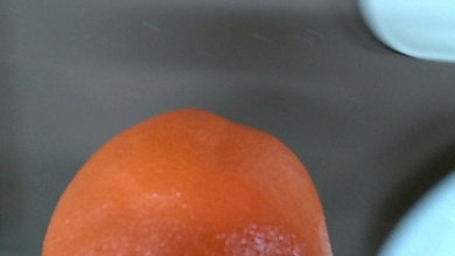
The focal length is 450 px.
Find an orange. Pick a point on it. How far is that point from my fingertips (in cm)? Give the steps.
Where the fingertips would meet: at (199, 253), depth: about 16.4 cm
Orange: at (186, 249), depth: about 9.4 cm
Ahead = object depth - fingertip depth = 9.4 - 16.4 = -7.0 cm
Right of the fingertips: about 0.2 cm
Down from the fingertips: about -2.7 cm
Distance = sqrt(ahead^2 + right^2 + down^2) = sqrt((-7.0)^2 + 0.2^2 + (-2.7)^2) = 7.5 cm
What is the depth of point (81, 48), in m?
0.226
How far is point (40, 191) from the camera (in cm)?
25.3
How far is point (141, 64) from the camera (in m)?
0.228
